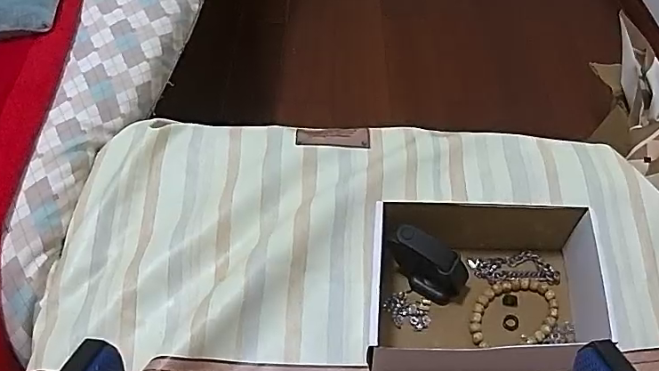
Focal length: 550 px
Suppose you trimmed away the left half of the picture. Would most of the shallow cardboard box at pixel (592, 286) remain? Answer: yes
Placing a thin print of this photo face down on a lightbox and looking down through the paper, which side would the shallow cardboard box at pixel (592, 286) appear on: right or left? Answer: left
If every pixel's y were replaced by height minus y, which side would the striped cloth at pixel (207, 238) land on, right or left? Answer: left
